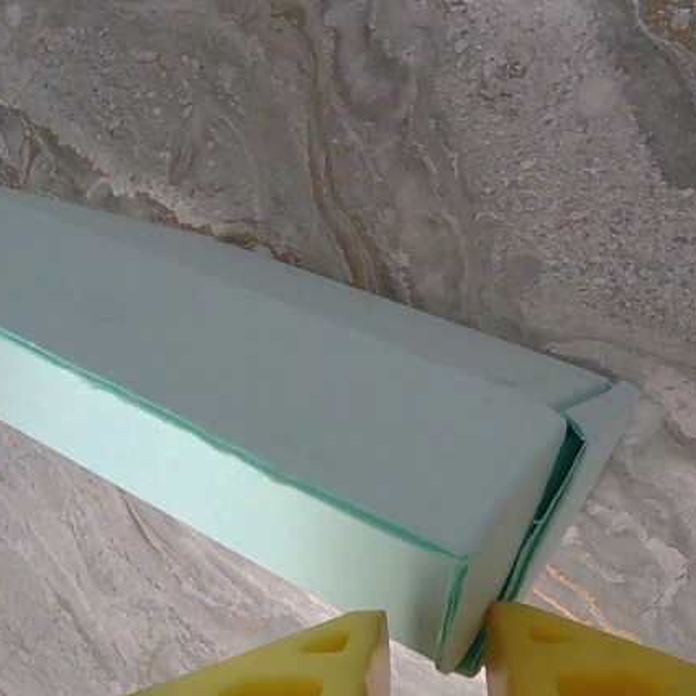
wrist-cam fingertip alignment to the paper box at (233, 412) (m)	left 0.033 / up 0.025
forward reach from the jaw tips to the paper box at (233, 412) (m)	0.023
